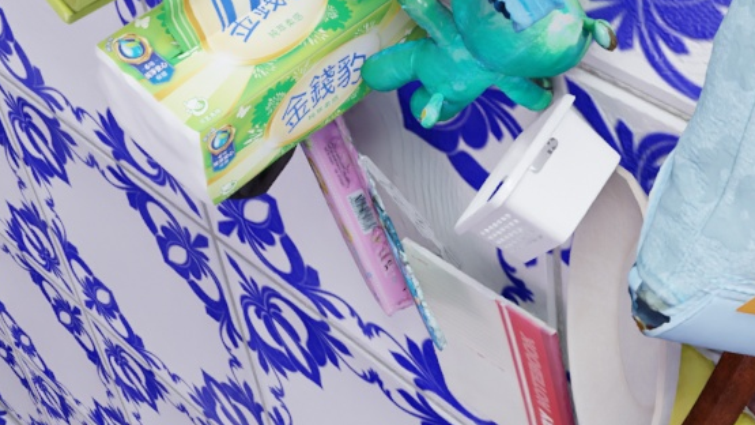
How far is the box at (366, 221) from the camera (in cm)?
95.3
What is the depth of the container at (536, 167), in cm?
76.0
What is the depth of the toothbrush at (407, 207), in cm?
91.6
